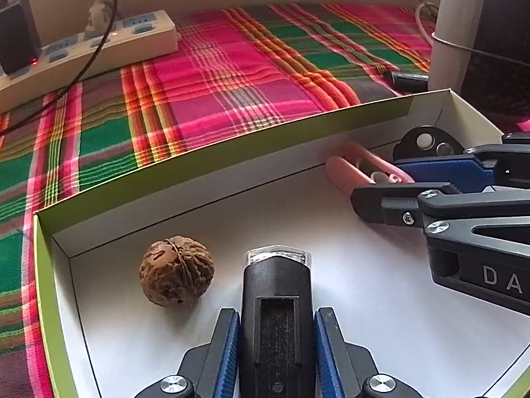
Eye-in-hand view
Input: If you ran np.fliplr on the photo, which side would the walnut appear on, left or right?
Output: Right
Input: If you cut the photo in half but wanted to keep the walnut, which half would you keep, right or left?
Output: Left
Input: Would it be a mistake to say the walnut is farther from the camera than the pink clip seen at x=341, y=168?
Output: Yes
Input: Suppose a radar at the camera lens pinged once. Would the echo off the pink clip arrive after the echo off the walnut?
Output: Yes
